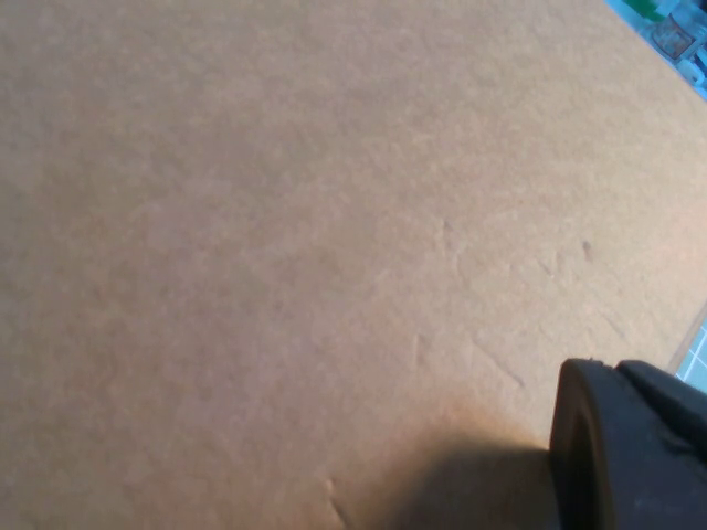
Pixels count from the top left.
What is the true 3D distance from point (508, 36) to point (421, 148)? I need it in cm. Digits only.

7.4

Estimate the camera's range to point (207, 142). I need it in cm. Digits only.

12.3

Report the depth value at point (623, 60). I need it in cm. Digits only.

23.8

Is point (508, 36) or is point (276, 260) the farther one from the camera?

point (508, 36)

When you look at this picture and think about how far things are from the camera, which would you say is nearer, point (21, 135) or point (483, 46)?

point (21, 135)

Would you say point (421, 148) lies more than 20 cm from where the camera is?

no

